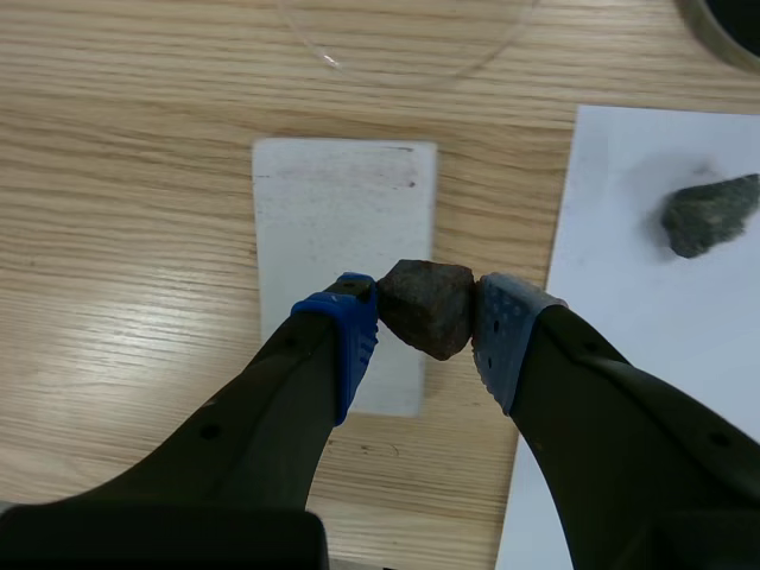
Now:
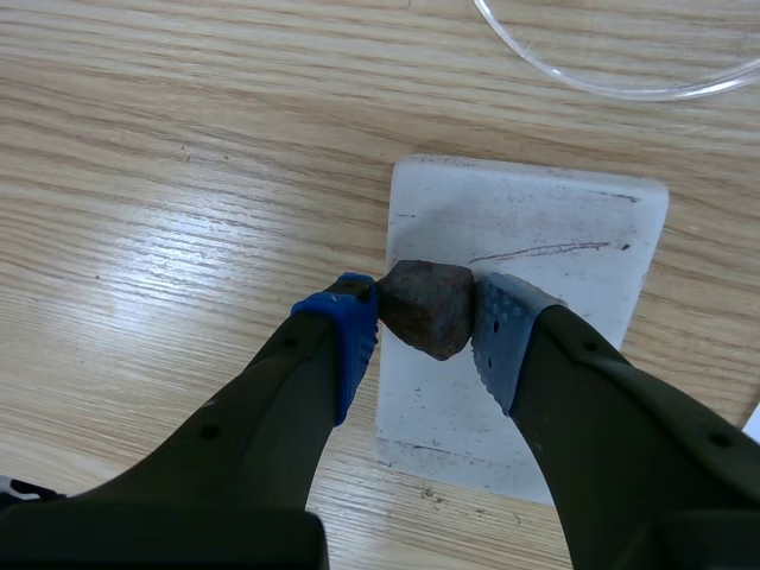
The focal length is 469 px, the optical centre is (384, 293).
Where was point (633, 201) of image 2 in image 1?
[410, 150]
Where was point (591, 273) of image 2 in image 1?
[396, 207]
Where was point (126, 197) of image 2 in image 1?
[59, 191]
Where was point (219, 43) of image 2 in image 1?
[130, 68]
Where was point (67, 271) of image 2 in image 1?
[6, 260]
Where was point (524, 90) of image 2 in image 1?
[339, 89]
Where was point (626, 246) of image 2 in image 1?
[412, 184]
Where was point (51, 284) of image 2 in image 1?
out of view
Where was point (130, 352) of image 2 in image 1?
[60, 331]
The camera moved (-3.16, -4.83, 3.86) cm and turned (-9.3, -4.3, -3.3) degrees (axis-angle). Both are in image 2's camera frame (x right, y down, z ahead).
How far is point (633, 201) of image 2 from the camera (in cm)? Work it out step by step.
In image 1: (410, 150)
Lens distortion: small
Without the rotation = (410, 150) rotated by (9.3, 4.3, 3.3) degrees = (460, 63)
Shift in x = 460 − 633 = -173 px
Pixels from centre = 460 − 384 = 76 px
Depth = (focal length × move right − pixels from centre × move ahead) ÷ shift = (469 × (-3.16) − 76 × 3.86) ÷ (-173) = (-1482.04 − 293.36) ÷ (-173) = -1775.4 ÷ (-173) = 10.3 cm
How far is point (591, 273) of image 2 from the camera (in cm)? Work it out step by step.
In image 1: (396, 207)
Lens distortion: small
Without the rotation = (396, 207) rotated by (9.3, 4.3, 3.3) degrees = (440, 126)
Shift in x = 440 − 591 = -151 px
Pixels from centre = 440 − 384 = 56 px
Depth = (focal length × move right − pixels from centre × move ahead) ÷ shift = (469 × (-3.16) − 56 × 3.86) ÷ (-151) = (-1482.04 − 216.16) ÷ (-151) = -1698.2 ÷ (-151) = 11.2 cm
